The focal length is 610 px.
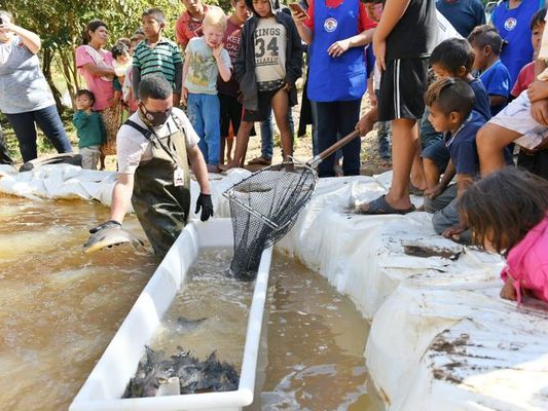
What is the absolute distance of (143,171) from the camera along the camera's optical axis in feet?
13.6

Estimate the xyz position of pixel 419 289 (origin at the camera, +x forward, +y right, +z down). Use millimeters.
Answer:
(2758, 659, 378)

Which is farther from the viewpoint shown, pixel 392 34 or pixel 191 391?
pixel 392 34

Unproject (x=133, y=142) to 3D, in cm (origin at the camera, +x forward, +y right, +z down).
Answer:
(390, -89, -40)

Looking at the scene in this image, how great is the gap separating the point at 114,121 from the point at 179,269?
12.7 ft

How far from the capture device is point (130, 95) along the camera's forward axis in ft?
22.4

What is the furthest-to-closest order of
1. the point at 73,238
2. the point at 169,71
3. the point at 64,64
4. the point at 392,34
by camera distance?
the point at 64,64 > the point at 169,71 > the point at 73,238 > the point at 392,34

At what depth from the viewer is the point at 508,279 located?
2.54m

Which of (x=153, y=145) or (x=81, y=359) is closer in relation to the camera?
(x=81, y=359)

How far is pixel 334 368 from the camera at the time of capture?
3.04 metres

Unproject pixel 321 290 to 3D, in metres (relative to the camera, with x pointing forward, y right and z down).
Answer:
(4.01, 0.31, 0.56)

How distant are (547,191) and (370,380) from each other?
47.0 inches

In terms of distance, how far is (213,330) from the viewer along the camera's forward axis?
10.8 ft

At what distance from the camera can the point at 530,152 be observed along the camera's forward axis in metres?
3.66

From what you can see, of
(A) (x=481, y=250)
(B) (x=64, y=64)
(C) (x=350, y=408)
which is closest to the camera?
(C) (x=350, y=408)

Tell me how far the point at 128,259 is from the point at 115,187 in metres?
1.14

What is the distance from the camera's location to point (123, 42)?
301 inches

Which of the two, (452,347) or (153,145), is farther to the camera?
(153,145)

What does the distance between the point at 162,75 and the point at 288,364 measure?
12.7ft

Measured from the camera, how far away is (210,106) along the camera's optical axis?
19.7 ft

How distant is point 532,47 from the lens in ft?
16.1

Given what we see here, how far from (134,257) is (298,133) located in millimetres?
2419

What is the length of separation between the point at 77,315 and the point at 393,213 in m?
2.11
